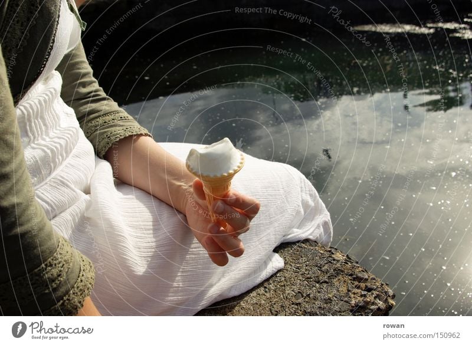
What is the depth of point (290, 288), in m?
0.730
